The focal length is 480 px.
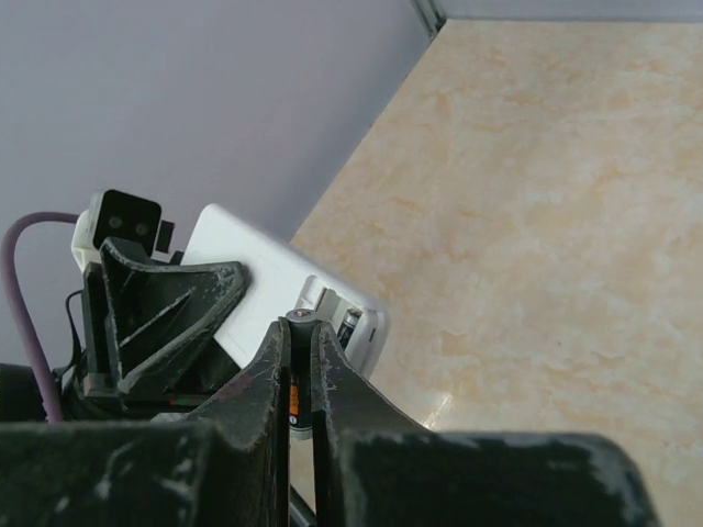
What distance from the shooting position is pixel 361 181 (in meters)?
0.727

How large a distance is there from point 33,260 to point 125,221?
356 millimetres

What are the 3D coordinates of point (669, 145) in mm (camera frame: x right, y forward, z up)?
(332, 518, 124)

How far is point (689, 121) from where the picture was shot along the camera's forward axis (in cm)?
52.0

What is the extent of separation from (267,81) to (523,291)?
1.480 feet

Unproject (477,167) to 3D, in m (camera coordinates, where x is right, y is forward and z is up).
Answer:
(0.162, 0.632, 0.125)

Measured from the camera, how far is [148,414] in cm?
23.1

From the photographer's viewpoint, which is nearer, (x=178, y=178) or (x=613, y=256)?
(x=613, y=256)

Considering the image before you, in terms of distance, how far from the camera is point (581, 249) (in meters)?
0.514

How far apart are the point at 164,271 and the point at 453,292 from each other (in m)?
0.398

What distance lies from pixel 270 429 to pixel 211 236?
170 millimetres

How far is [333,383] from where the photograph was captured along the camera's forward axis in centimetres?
9.5

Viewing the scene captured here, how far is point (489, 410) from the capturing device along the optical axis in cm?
48.4

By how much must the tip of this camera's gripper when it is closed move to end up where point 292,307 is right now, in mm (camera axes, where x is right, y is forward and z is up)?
(-8, 32, 5)

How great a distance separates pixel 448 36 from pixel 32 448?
0.858 m

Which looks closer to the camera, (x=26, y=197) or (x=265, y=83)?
(x=26, y=197)

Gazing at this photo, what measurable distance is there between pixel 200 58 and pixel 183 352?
516 mm

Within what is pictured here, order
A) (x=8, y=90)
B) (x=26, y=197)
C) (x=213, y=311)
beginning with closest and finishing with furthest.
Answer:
(x=213, y=311)
(x=8, y=90)
(x=26, y=197)

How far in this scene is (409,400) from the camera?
1.740ft

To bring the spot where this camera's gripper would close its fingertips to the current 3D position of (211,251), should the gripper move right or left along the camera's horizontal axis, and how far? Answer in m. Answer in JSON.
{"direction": "left", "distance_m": 0.053}

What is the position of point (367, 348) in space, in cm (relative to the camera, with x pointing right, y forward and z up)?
(0.5, 16.0, -2.9)

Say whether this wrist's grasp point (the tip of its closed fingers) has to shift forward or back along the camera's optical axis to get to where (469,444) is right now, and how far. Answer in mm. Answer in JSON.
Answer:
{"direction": "back", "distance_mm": 114}

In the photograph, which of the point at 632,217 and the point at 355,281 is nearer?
the point at 632,217

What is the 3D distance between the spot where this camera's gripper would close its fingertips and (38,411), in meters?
0.199

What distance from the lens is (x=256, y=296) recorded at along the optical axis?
19.5 centimetres

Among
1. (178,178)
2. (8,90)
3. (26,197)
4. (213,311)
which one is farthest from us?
(178,178)

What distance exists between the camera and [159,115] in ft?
1.950
